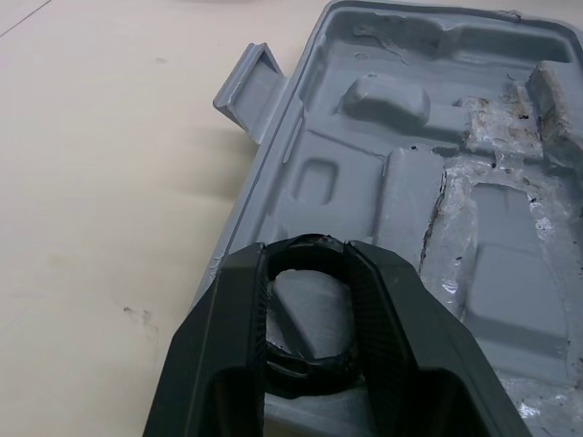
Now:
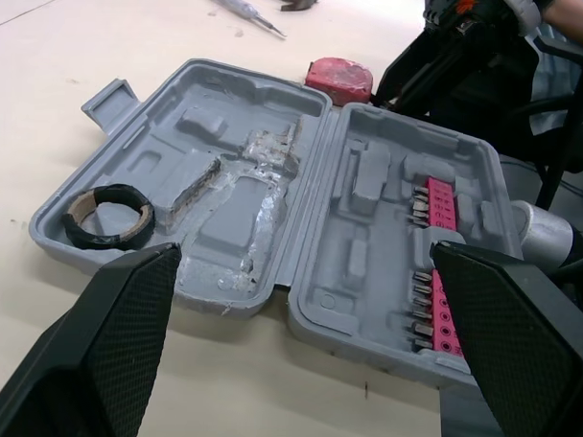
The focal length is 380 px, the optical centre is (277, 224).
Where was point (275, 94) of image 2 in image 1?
[470, 36]
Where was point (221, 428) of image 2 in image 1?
out of view
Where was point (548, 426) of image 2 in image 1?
on the gripper
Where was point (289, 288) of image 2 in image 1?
out of view
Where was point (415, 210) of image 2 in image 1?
out of view
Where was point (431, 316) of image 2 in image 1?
out of view
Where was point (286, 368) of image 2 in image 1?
out of view
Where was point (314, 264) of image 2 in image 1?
out of view
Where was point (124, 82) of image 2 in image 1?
[264, 48]
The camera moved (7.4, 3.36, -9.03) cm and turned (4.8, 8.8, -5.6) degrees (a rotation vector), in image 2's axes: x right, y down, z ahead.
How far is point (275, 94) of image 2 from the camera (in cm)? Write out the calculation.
Same point in image 1: (470, 36)
Lens distortion: small
Corrected for the turn = (470, 36) rotated by (-4.8, -8.8, 5.6) degrees = (410, 99)
Shift in x = 410 − 275 = 135 px
Pixels from centre = 410 − 277 = 133 px
Depth = (focal length × move right − pixels from centre × move ahead) ÷ shift = (380 × 7.4 − 133 × (-9.03)) ÷ 135 = (2812 − (-1200.99)) ÷ 135 = 4012.99 ÷ 135 = 29.7 cm
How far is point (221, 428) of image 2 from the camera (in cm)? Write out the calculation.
Same point in image 1: out of view, so can't triangulate
Estimated depth ≈ 14.4 cm
